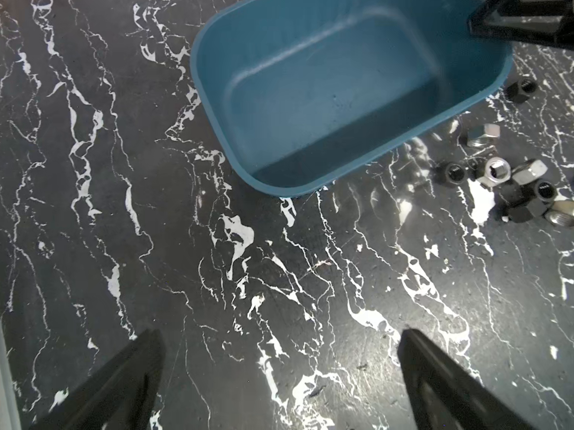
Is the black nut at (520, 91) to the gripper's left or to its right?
right

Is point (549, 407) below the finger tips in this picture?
yes

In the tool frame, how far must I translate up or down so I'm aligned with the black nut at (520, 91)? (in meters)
0.066 up

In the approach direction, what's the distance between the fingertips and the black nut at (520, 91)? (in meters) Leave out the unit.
0.205

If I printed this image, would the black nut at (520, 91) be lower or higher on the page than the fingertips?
higher

